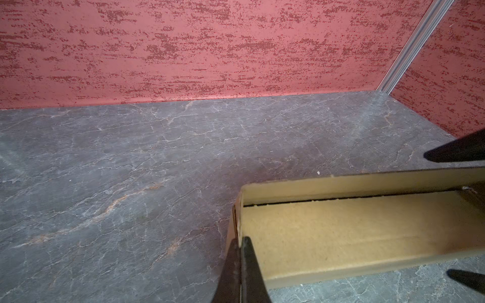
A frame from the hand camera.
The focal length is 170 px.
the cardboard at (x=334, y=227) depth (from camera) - 0.110 m
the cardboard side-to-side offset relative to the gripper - 0.061 m right
